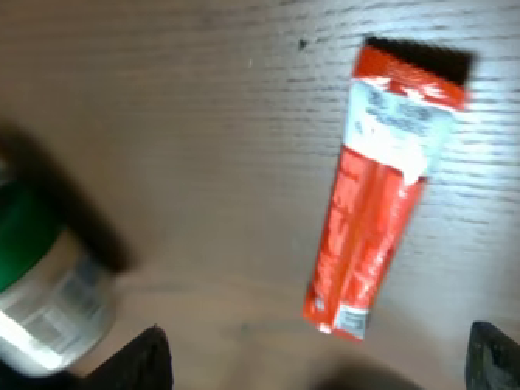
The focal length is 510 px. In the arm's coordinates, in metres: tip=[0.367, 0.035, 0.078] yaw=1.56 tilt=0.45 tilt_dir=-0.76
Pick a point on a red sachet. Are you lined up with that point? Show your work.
Red sachet: at (384, 187)
Spot straight below the gripper: (397, 124)
Offset right in the picture ≈ -0.002 m
Offset up in the picture ≈ -0.025 m
Picture right, in the arm's axes = (cos(yaw), sin(yaw)) = (cos(1.56), sin(1.56)) = (0.011, 1.000)
Picture up, in the arm's axes = (-sin(yaw), cos(yaw)) = (-1.000, 0.011)
Move = offset right · picture right + offset up · picture up = -0.002 · (0.011, 1.000) + (-0.025) · (-1.000, 0.011) = (0.025, -0.002) m
Goal = tip + move = (0.367, 0.035) + (0.025, -0.002) = (0.392, 0.033) m
Length of the move = √(0.025² + (-0.002)²) = 0.025 m
Lined up (within 0.02 m)? 0.025 ≥ 0.02, so no
